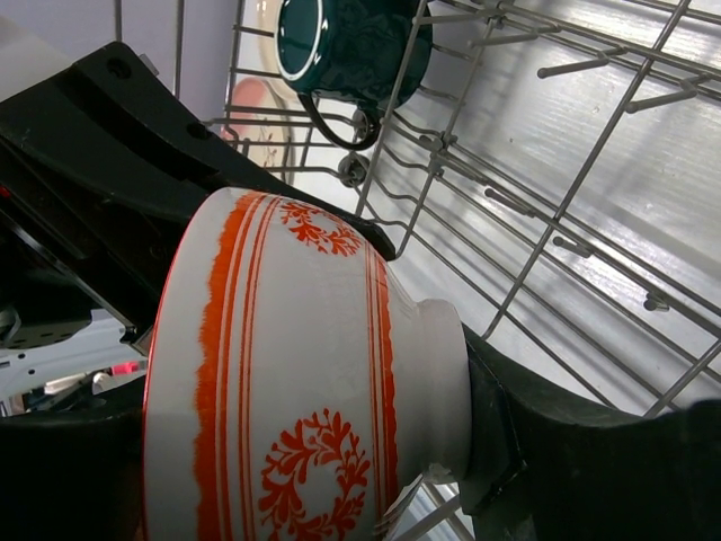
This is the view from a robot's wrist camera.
Input: What's nearer the camera in this picture, the spot at (265,96) or the teal mug near (349,45)?
Output: the teal mug near (349,45)
Input: Find out if the spot at (566,38) is farther than 49 centimetres from the camera
Output: no
Input: Judging by depth only, is the spot at (189,58) nearer to the viewer than the spot at (454,245)?
Output: no
Input: Of the spot at (207,272) and the spot at (620,26), which one is farther from the camera?
Output: the spot at (620,26)
